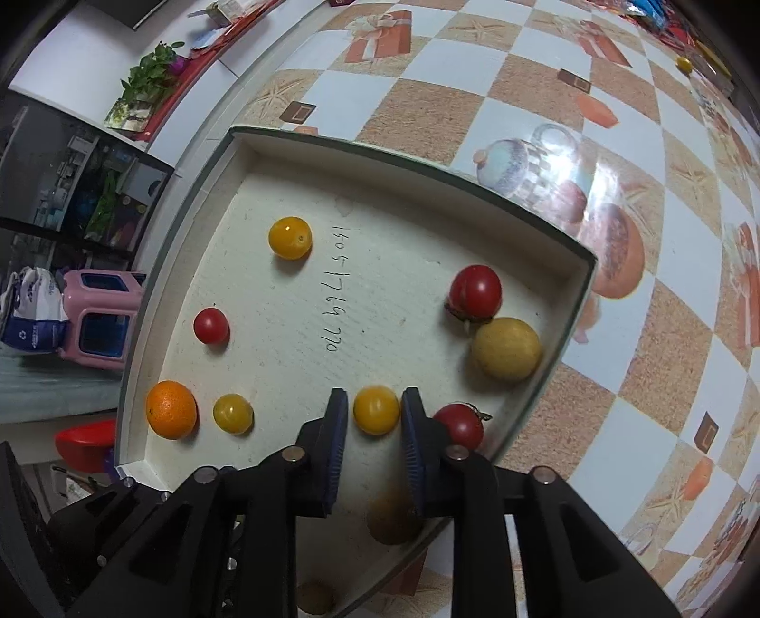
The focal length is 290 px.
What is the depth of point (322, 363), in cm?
14.1
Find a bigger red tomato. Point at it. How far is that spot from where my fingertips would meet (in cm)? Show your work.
Where the fingertips would meet: at (375, 405), depth ≈ 12.9 cm
Bigger red tomato: at (476, 290), depth ≈ 10.5 cm
Forward = object depth - fingertip depth = 10.5 - 12.9 = -2.4 cm
Right of the fingertips ≈ 3.8 cm
Down from the fingertips ≈ -4.9 cm
Straight-line distance = √(forward² + right² + down²) = √((-2.4)² + 3.8² + (-4.9)²) = 6.6 cm
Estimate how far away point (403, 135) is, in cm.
14.4
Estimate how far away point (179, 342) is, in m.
0.18
